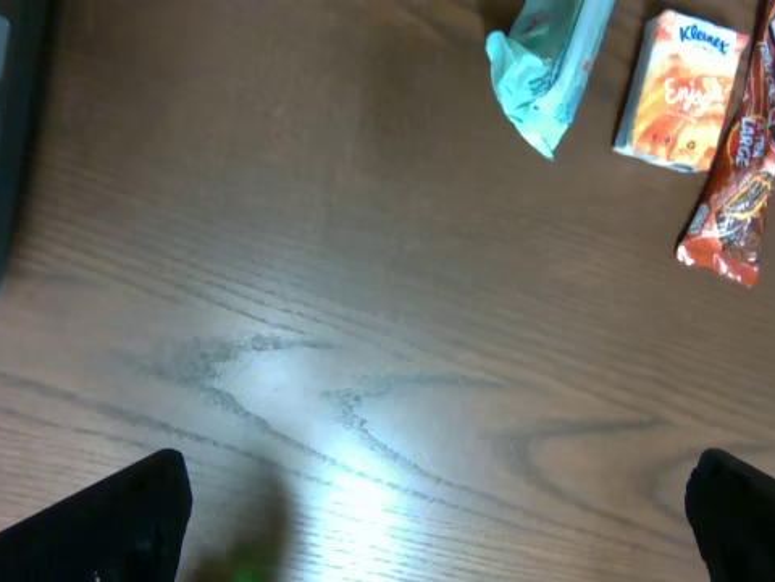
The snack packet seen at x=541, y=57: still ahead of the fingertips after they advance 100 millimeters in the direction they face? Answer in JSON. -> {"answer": true}
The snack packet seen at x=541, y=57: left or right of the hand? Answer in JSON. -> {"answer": "right"}
